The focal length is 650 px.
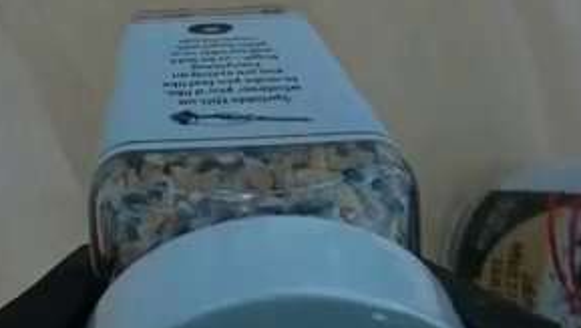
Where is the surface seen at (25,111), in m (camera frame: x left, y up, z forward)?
(0.131, 0.026, 0.306)

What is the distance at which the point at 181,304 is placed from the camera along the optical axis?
64 mm

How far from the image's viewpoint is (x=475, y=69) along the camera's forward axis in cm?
20.0

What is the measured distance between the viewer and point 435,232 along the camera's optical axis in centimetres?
19.7

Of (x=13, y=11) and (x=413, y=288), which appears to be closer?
(x=413, y=288)

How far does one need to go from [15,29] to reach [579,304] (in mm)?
272

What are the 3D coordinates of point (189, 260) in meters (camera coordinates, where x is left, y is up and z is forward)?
(0.011, -0.010, 0.070)

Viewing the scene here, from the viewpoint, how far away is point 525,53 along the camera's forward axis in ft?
0.668

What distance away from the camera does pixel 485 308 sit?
8.6 cm

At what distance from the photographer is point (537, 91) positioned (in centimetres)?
20.4

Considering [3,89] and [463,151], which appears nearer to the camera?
[463,151]

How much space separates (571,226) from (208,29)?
0.086m

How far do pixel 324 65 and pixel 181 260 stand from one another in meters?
0.054

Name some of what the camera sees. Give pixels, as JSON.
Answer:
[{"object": "clear white-lidded spice jar", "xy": [238, 151]}]

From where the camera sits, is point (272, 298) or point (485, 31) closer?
point (272, 298)

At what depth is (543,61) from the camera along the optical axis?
205 mm

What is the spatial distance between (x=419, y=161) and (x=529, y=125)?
0.115ft

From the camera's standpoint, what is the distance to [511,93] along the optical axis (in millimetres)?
202
